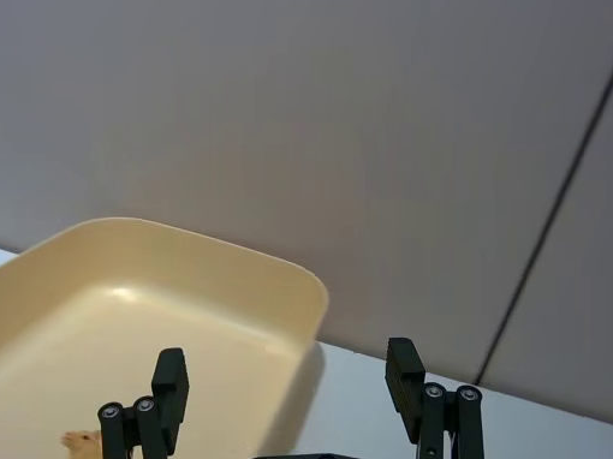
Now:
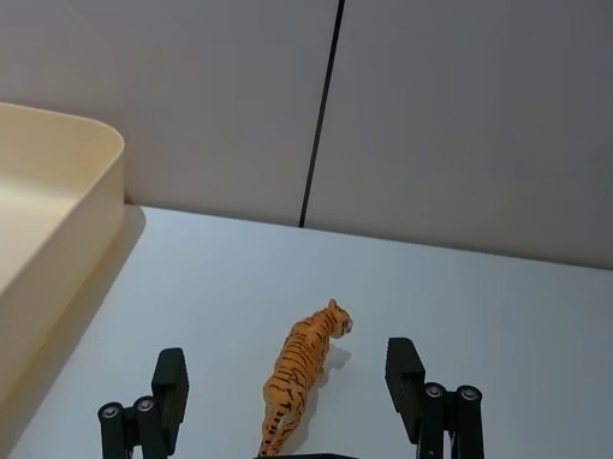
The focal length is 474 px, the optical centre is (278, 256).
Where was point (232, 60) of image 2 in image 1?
[440, 226]
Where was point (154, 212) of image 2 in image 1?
[334, 349]
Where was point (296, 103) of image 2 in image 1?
[497, 271]
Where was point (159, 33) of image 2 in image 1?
[374, 195]
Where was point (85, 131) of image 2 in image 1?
[287, 273]
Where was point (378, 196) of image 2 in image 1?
[570, 368]
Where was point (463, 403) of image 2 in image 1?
on the gripper
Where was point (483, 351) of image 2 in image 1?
out of view
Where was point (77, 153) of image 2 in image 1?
[274, 290]
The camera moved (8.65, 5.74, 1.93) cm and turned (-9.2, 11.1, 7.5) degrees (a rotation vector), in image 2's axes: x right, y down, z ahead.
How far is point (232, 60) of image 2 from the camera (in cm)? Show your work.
Match in image 1: (440, 226)
Lens distortion: small
Corrected for the turn = (440, 226) rotated by (9.2, -11.1, -7.5) degrees = (336, 136)
Parallax in x = 336 - 232 = 104 px
Pixels from centre = 336 - 278 = 58 px
Depth = (focal length * move right - pixels from centre * move ahead) / parallax = (474 * 8.65 - 58 * 1.93) / 104 = (4100.1 - 111.94) / 104 = 3988.16 / 104 = 38.3 cm
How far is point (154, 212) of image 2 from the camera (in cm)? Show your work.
Match in image 1: (334, 349)
Lens distortion: small
Corrected for the turn = (334, 349) rotated by (9.2, -11.1, -7.5) degrees = (248, 269)
Parallax in x = 248 - 154 = 94 px
Pixels from centre = 248 - 278 = -30 px
Depth = (focal length * move right - pixels from centre * move ahead) / parallax = (474 * 8.65 - (-30) * 1.93) / 94 = (4100.1 - (-57.9)) / 94 = 4158 / 94 = 44.2 cm
